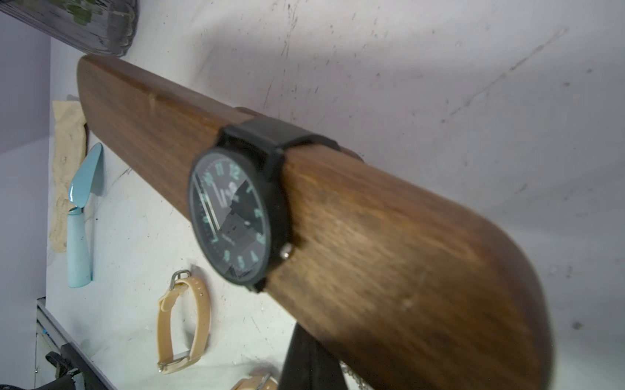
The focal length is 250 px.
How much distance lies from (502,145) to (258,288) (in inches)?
4.69

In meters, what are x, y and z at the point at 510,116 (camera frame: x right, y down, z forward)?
(0.088, -0.033, 0.112)

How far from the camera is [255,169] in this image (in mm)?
69

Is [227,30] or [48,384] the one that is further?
[48,384]

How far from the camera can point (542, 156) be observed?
10.6cm

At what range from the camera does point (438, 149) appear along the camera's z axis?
0.415 ft

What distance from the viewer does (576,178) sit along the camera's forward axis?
0.101 metres

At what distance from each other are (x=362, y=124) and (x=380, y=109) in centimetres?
1.2

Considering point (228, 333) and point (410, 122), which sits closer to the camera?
point (410, 122)

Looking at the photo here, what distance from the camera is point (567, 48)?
102 mm

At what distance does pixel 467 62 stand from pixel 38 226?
0.810 m

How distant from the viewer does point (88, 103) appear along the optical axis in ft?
0.538

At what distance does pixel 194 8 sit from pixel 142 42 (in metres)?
0.106

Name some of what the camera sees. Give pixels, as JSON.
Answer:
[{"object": "watch", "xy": [238, 212]}]

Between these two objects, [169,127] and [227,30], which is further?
[227,30]

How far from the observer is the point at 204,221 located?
0.277ft

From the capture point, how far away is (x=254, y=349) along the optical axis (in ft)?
0.636

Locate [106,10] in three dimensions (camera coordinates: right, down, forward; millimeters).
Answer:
(-236, -197, 279)
